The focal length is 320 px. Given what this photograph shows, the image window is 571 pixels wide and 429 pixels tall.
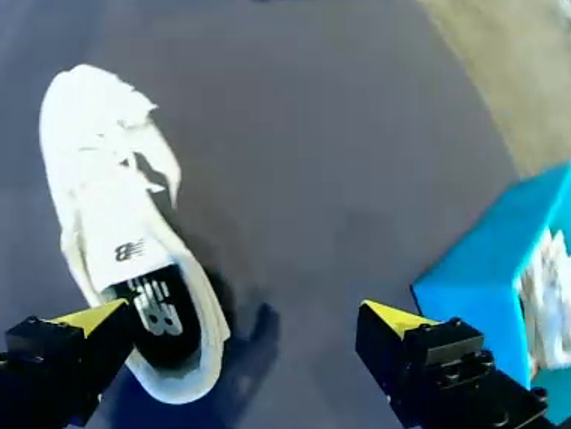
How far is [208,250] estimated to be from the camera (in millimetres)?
281

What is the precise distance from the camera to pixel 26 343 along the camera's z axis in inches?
2.29

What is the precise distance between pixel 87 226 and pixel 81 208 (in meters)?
0.01

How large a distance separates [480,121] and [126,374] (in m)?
0.59

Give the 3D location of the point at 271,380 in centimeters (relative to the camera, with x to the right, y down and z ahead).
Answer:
(-1.0, 16.1, 27.8)

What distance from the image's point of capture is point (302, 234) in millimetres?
311

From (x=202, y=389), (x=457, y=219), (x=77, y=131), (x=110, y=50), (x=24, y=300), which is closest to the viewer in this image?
(x=202, y=389)

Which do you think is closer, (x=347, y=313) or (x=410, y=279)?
(x=347, y=313)

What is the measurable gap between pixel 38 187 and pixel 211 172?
0.577ft

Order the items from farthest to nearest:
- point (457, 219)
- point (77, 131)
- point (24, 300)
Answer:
point (457, 219)
point (24, 300)
point (77, 131)

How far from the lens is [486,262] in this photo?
274 mm

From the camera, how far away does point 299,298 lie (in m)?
0.30

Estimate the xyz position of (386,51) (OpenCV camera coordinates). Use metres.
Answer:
(0.153, -0.229, 0.398)

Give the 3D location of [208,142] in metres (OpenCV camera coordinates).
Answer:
(-0.075, -0.070, 0.296)

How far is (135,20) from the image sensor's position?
29.1cm

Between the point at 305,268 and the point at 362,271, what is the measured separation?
6.5 centimetres

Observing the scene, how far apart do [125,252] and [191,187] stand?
0.415 ft

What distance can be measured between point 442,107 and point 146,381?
1.579ft

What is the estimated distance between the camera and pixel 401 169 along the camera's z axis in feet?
1.20

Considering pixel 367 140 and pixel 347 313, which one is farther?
pixel 367 140

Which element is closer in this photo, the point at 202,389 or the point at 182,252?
the point at 202,389

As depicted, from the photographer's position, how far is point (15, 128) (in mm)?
232

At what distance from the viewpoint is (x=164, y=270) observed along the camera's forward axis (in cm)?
23.3
